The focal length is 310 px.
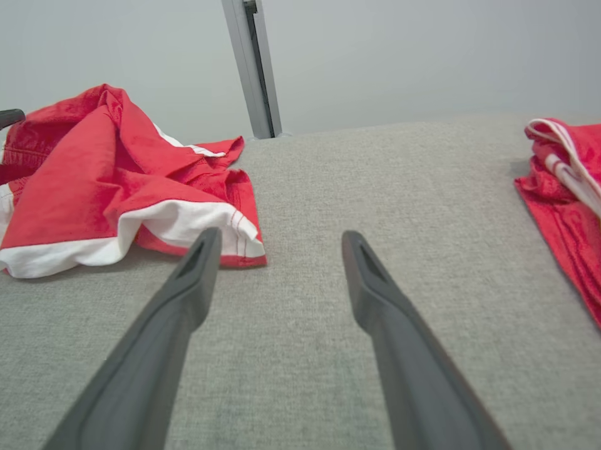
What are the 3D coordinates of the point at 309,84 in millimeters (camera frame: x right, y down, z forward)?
(18, -275, 590)

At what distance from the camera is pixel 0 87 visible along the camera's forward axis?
61.3cm

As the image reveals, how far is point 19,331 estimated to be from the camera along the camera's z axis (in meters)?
0.17

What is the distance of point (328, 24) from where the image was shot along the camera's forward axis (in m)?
0.53

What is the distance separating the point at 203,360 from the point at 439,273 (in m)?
0.13

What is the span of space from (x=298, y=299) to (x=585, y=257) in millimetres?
151

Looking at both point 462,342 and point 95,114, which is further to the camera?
point 95,114

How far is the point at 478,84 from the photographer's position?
0.57 metres

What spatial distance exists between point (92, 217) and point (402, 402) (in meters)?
0.21

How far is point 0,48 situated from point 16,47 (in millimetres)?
39

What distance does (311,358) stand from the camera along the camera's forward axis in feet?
0.47

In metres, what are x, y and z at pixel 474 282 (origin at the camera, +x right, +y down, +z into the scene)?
(0.094, 0.031, 0.168)

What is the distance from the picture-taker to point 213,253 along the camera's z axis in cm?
9.5

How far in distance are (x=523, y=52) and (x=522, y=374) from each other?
0.62 meters

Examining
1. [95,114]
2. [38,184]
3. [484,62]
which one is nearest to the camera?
[38,184]

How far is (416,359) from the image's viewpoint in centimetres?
6.5

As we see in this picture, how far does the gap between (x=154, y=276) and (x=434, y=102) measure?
1.971ft

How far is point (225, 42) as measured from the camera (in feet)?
1.81

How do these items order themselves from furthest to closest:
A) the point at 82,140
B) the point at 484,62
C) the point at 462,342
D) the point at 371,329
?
the point at 484,62
the point at 82,140
the point at 462,342
the point at 371,329

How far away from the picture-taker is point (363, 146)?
1.025 ft

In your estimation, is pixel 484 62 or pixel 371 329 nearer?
pixel 371 329

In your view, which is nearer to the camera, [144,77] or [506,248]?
[506,248]

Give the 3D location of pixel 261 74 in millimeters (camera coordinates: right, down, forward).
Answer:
(-77, -303, 602)
